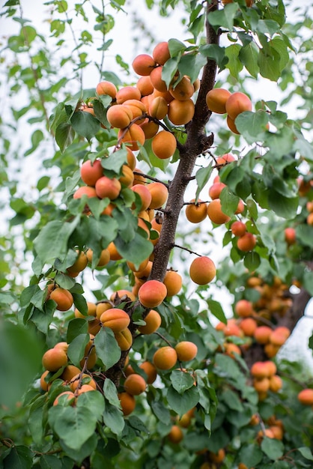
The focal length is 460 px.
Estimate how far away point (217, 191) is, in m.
1.018
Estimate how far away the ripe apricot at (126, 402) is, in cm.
102.2
